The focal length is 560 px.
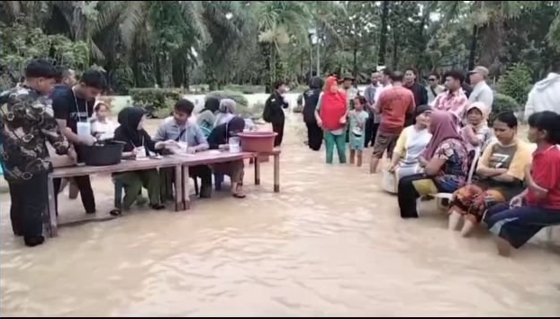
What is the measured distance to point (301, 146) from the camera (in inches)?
409

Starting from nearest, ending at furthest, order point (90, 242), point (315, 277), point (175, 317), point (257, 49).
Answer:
point (175, 317), point (315, 277), point (90, 242), point (257, 49)

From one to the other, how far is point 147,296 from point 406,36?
2596cm

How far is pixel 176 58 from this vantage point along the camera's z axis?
23.3 meters

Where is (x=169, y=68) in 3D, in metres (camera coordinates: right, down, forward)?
(-4.61, -3.79, 23.45)

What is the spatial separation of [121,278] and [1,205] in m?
2.76

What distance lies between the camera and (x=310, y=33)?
920 inches

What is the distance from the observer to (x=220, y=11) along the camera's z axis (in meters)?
23.0

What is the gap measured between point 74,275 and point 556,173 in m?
3.44

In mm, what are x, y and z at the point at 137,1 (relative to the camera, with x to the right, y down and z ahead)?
(-5315, -5885, 20871)

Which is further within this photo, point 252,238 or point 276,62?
point 276,62

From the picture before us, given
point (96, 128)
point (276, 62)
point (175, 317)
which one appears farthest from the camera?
point (276, 62)

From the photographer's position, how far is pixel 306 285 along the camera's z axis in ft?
12.0

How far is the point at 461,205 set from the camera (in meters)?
4.86

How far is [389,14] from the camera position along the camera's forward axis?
2691 cm

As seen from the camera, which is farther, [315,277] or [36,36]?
[36,36]

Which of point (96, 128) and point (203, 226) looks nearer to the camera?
point (203, 226)

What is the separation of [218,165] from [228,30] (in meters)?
18.1

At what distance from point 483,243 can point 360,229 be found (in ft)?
3.43

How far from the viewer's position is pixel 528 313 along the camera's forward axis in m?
3.26

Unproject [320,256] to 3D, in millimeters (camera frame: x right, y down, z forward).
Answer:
(304, 735, 4258)

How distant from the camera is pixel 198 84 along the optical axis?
28465mm

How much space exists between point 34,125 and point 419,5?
83.0 ft
